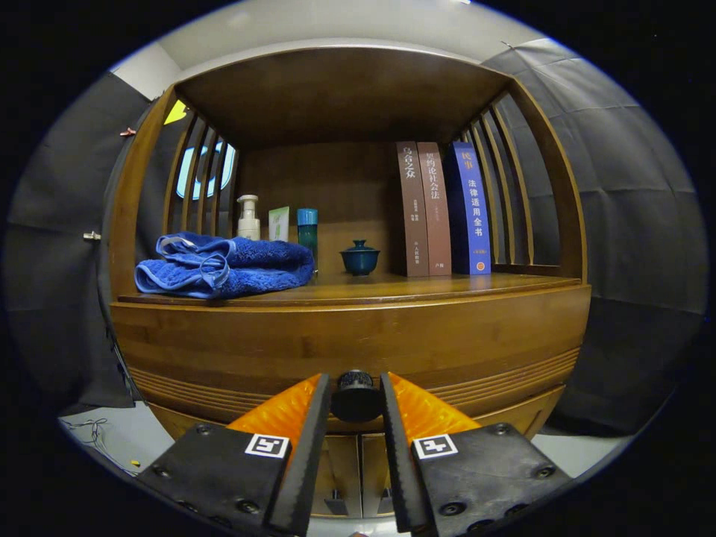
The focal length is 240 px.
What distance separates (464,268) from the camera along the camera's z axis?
1.256ft

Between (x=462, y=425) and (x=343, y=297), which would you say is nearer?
(x=462, y=425)

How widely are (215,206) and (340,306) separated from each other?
406mm

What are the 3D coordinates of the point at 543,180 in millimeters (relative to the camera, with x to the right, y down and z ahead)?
(661, -371, 633)

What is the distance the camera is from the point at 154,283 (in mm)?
202

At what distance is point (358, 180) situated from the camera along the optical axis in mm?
538

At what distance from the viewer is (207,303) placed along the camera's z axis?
0.178m

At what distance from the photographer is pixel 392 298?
0.623 feet

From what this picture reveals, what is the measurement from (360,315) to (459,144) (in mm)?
390

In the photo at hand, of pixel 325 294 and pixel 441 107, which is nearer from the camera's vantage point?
pixel 325 294

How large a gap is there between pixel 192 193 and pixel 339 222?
32.0 centimetres

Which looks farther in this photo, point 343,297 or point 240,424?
point 343,297

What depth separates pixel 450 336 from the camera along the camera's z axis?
181mm

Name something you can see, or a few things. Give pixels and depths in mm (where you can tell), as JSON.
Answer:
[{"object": "pale box", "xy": [278, 224], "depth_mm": 442}, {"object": "round black knob", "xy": [356, 395], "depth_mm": 134}, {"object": "folded blue towel", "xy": [222, 265]}, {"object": "countertop", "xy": [397, 288]}, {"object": "white pump bottle", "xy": [249, 218], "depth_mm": 428}, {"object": "small lidded teal cup", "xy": [359, 259], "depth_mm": 423}]

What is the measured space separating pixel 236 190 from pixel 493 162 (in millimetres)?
557

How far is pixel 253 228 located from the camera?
43.0cm

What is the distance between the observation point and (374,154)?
0.538 meters

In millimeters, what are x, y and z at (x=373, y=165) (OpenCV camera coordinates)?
(36, -285, 539)
